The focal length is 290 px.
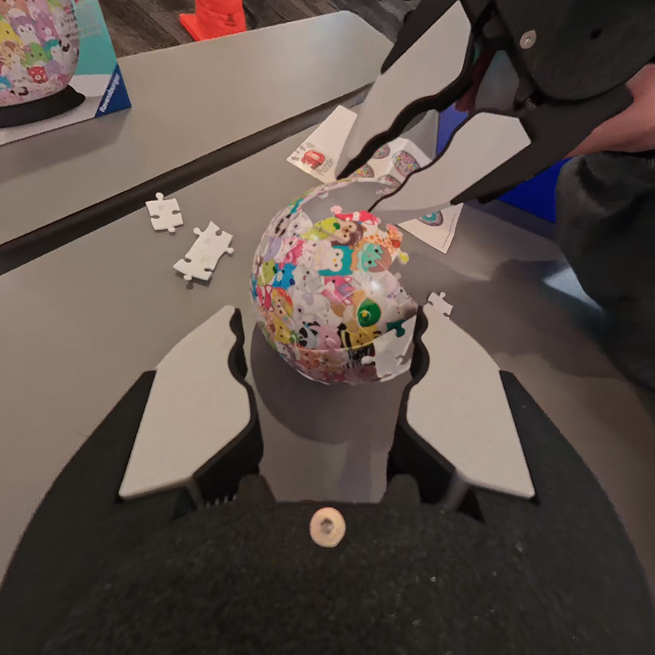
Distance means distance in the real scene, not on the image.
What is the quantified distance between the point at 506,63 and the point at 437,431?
0.180 metres

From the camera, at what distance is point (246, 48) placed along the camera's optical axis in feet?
1.263

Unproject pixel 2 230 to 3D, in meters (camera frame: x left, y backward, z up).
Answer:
(0.242, -0.218, 0.072)

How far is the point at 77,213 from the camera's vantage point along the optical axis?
239mm

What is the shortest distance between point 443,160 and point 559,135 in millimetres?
48

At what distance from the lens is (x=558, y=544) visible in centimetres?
5.0

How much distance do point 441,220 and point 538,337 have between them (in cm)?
17.5

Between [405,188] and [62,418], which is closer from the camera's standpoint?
[405,188]

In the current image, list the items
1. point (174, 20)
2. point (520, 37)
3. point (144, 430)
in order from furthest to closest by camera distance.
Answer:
point (174, 20), point (520, 37), point (144, 430)

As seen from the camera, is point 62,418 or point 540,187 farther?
point 540,187

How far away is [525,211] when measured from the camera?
0.407m

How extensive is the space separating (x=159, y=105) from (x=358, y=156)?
0.275 m

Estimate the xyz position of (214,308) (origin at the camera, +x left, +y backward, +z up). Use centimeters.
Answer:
(9.2, -23.7, 1.6)

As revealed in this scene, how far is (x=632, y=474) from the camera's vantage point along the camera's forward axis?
28.0 cm

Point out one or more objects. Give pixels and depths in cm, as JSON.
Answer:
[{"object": "orange cone", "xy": [217, 10], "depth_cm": 130.6}, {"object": "grey bench", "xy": [100, 336], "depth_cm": 20.8}, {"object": "puzzle box", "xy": [44, 49], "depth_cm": 22.3}, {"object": "puzzle ball", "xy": [323, 291], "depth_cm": 13.4}]

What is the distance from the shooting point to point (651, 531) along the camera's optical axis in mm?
260

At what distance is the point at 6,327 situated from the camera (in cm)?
19.6

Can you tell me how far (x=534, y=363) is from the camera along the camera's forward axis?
302 millimetres
